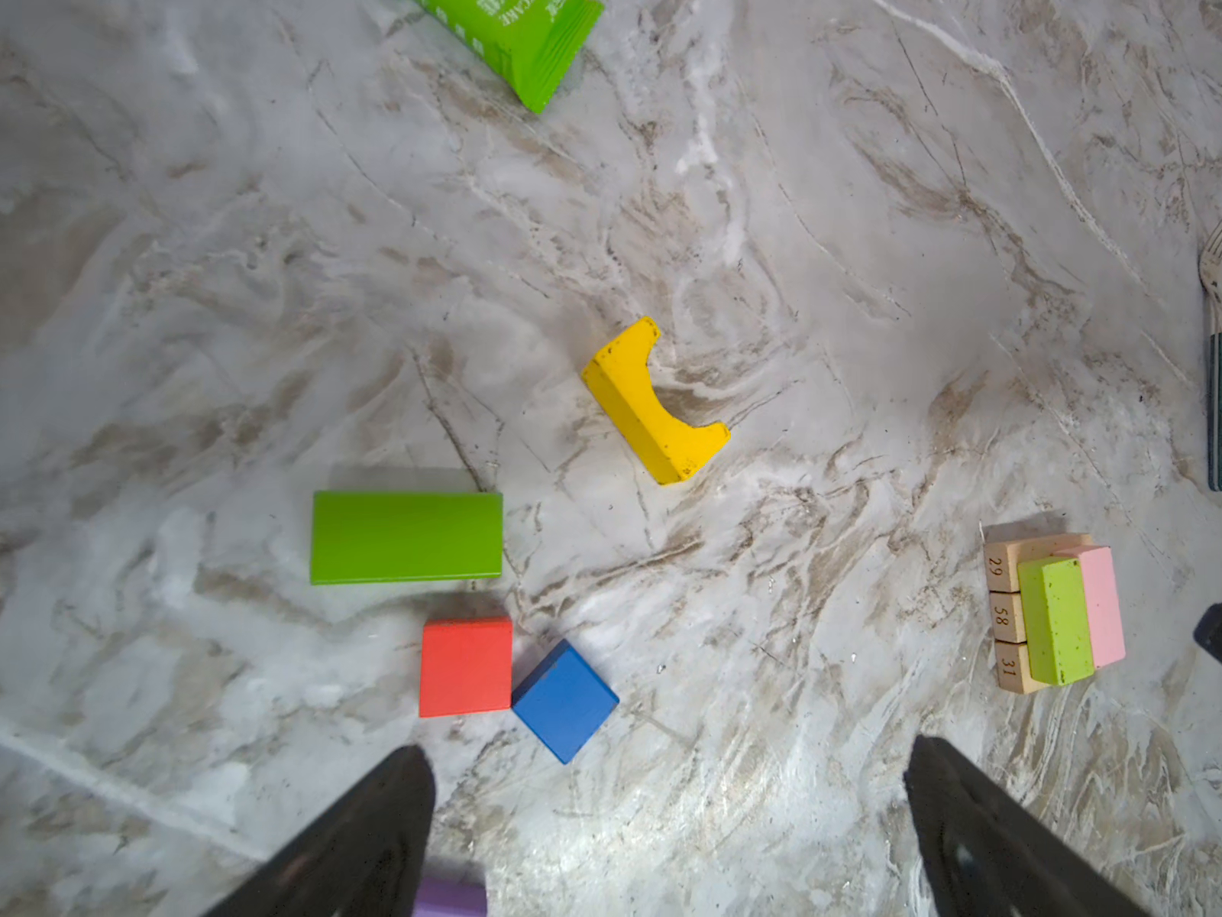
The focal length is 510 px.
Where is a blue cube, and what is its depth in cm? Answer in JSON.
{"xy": [567, 701], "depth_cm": 19.5}
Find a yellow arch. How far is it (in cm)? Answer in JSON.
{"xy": [674, 447], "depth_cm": 20.4}
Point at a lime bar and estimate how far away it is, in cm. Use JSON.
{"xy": [389, 536], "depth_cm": 17.7}
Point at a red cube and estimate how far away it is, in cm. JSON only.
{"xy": [465, 647], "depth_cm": 18.3}
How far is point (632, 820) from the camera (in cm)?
21.4
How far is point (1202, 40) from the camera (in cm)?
44.2
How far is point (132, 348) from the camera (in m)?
0.17
